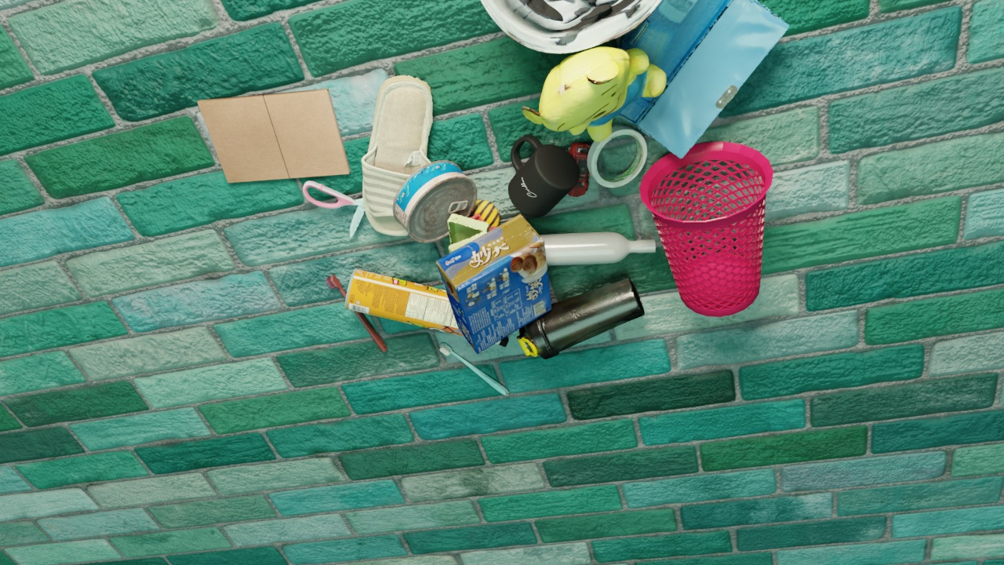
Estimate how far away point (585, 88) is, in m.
0.89
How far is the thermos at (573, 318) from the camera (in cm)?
125.9
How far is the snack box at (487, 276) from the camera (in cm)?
115.6
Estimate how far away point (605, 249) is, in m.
1.16
